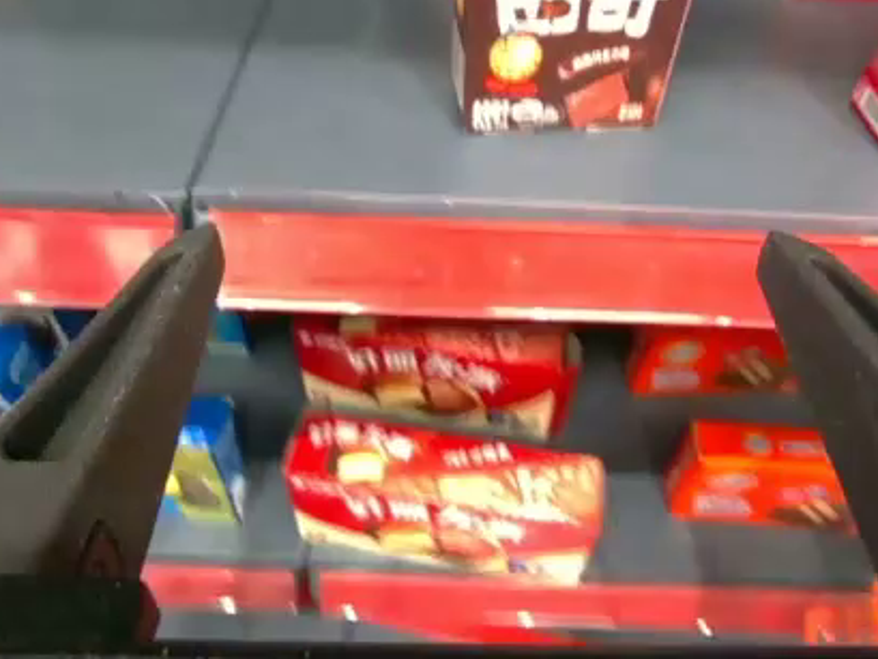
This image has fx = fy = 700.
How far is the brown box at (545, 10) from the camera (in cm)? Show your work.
Physical span ≈ 9.1 cm
Opposite edges: (456, 10), (688, 10)
Span in the image = 688 - 456 = 232 px
Distance from the camera = focal length · physical span / span in the image = 700 · 9.1 / 232 = 27.5 cm
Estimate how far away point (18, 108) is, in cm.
31.3
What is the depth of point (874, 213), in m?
0.277
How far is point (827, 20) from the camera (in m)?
0.383
